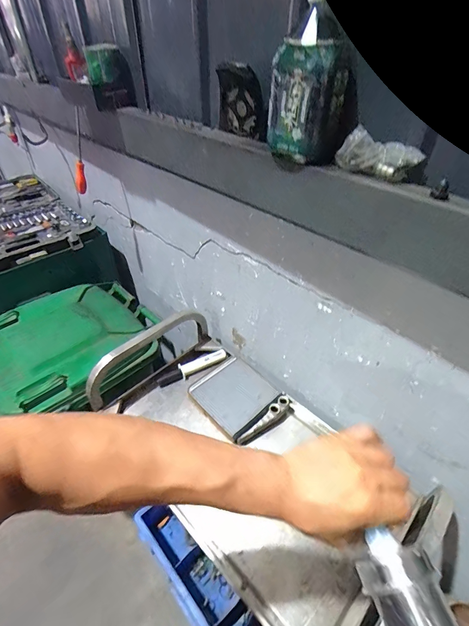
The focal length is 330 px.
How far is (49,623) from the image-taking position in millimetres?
1164

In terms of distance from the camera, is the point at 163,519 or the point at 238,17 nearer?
the point at 238,17

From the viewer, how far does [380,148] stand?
17.74 inches

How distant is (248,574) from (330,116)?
2.661 ft

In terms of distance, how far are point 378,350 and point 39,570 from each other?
1.479 m

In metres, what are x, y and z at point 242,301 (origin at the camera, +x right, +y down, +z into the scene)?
(0.024, -0.034, 0.950)

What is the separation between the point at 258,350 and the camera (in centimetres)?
100.9

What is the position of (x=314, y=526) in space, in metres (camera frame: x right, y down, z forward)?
(0.070, 0.186, 0.287)

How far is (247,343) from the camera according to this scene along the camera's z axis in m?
1.031

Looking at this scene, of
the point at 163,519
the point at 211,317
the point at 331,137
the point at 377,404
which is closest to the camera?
the point at 331,137

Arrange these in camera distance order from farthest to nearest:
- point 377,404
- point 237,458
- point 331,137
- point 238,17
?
point 377,404, point 238,17, point 331,137, point 237,458

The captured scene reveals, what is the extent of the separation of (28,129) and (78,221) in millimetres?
791

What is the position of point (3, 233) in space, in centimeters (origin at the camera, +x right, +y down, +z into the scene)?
(-84.1, -29.0, 119.5)

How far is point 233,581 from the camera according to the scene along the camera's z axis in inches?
25.11

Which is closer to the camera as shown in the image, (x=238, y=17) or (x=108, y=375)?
(x=238, y=17)

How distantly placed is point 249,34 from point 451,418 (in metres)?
0.780

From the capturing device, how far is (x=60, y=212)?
1.369 meters

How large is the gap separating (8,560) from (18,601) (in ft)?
0.456

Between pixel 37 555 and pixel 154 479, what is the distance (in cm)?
143.9

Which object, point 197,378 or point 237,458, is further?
point 197,378

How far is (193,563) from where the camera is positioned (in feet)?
2.721

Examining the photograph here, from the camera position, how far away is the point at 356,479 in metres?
0.291

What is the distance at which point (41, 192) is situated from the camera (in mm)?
1574
